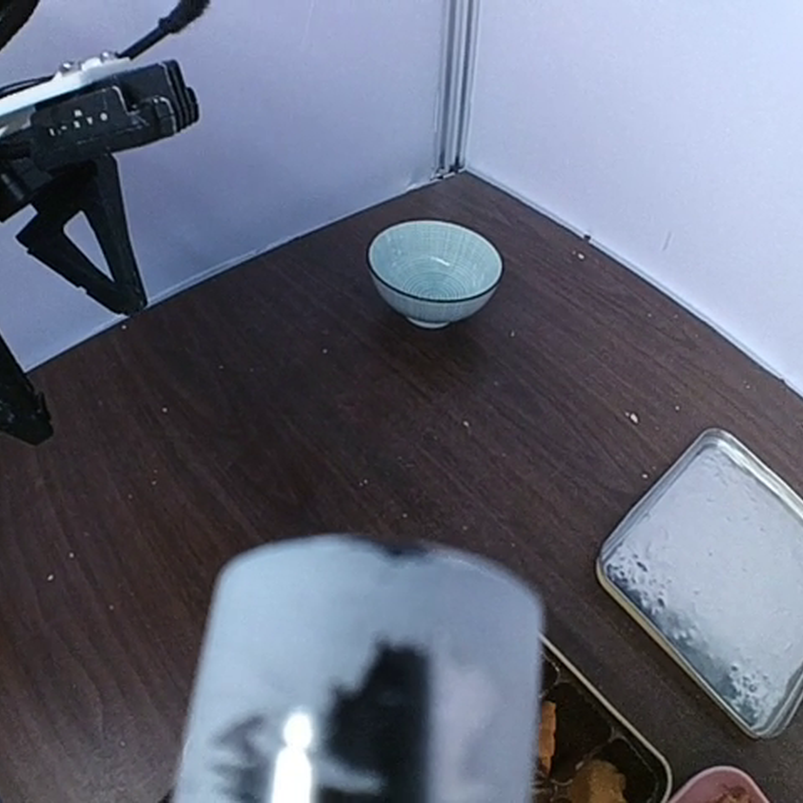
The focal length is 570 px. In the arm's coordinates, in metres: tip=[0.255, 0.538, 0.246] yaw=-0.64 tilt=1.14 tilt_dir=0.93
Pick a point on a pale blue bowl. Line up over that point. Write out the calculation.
Pale blue bowl: at (437, 271)
Where the gripper would land: (352, 778)
Error right in the picture ≈ 0.086 m
Error up in the picture ≈ 0.395 m
Picture right, in the arm's axes = (cos(yaw), sin(yaw)) = (cos(-0.64), sin(-0.64)) = (0.802, -0.597)
Picture up, in the arm's axes = (-sin(yaw), cos(yaw)) = (0.597, 0.802)
Move = error right × picture right + error up × picture up = 0.086 × (0.802, -0.597) + 0.395 × (0.597, 0.802) = (0.305, 0.265) m
Goal = tip + move = (0.255, 0.538) + (0.305, 0.265) = (0.560, 0.803) m
Distance to move = √(0.305² + 0.265²) = 0.404 m
Lined up already (within 0.02 m)? 0.404 ≥ 0.02, so no
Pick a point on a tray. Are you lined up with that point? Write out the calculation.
Tray: at (735, 576)
Where the gripper would land: (352, 778)
Error right in the picture ≈ 0.274 m
Error up in the picture ≈ 0.096 m
Picture right, in the arm's axes = (cos(yaw), sin(yaw)) = (cos(-0.64), sin(-0.64)) = (0.802, -0.597)
Picture up, in the arm's axes = (-sin(yaw), cos(yaw)) = (0.597, 0.802)
Move = error right × picture right + error up × picture up = 0.274 × (0.802, -0.597) + 0.096 × (0.597, 0.802) = (0.277, -0.087) m
Goal = tip + move = (0.255, 0.538) + (0.277, -0.087) = (0.532, 0.451) m
Distance to move = √(0.277² + (-0.087)²) = 0.290 m
Lined up (within 0.02 m)? 0.290 ≥ 0.02, so no
